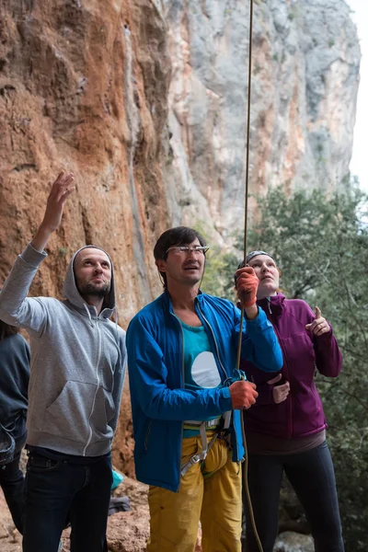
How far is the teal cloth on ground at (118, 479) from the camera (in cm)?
482.4
